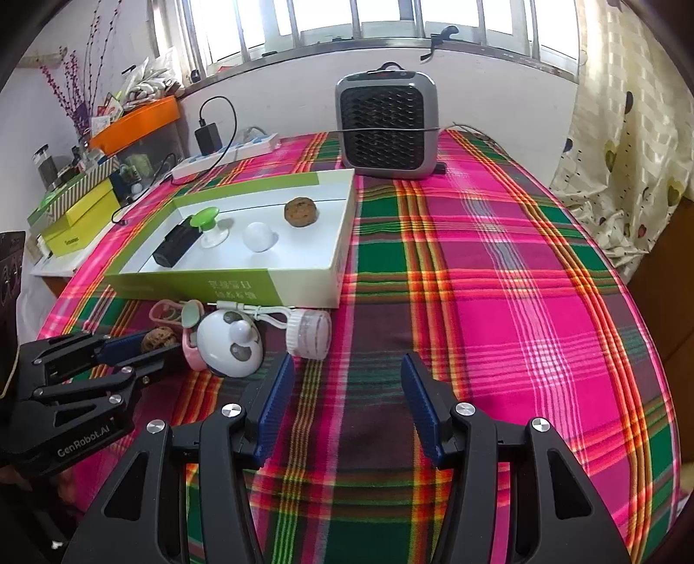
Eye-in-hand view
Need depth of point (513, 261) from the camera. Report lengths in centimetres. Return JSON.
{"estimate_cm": 18.2}

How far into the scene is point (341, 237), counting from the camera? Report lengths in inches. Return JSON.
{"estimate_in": 6.9}

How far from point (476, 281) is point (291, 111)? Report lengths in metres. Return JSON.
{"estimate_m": 0.592}

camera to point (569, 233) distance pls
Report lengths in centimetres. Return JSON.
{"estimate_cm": 19.9}

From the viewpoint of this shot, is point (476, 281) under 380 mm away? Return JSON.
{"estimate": true}

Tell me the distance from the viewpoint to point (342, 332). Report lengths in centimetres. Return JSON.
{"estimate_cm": 16.0}

